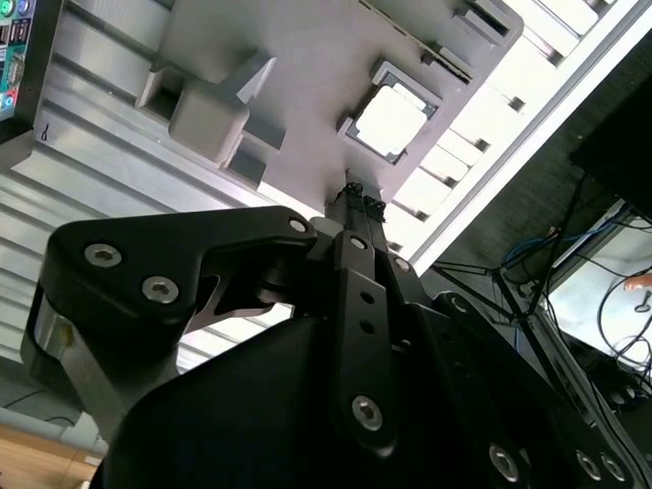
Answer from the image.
**Please report the distance between the lens and the cpu located at (392, 119).**
The camera is 0.304 metres from the cpu located at (392, 119).

**Distance of pixel (42, 140) from the lens?**
About 0.340 metres.

**What is the depth value of pixel (635, 79)?**
About 1.089 metres.

